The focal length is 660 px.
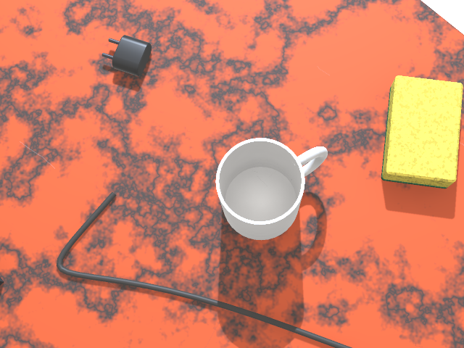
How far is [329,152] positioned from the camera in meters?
0.713

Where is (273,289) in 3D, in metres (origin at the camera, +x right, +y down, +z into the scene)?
(0.043, 0.120, 0.682)

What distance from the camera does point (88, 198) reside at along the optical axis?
0.714 meters

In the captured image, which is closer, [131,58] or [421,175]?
[421,175]

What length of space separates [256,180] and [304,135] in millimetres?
73

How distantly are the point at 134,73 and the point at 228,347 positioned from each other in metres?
0.314

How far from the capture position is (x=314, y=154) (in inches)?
24.53

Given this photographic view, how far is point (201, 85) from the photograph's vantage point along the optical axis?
739 mm

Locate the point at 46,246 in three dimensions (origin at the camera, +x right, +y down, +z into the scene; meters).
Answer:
(-0.200, 0.077, 0.704)

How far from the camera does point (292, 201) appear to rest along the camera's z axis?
69.8 cm

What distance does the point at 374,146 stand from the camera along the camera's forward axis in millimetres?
712

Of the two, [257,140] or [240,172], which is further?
[240,172]

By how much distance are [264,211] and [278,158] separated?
0.070m

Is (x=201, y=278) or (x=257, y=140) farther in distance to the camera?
(x=201, y=278)

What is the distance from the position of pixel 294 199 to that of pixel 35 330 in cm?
30.4

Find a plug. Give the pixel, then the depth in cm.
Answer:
[130, 55], 72.7 cm

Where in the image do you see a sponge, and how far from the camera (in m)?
[423,132], 0.679 m

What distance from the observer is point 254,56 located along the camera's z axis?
0.744 meters

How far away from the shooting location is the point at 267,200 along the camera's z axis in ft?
2.296
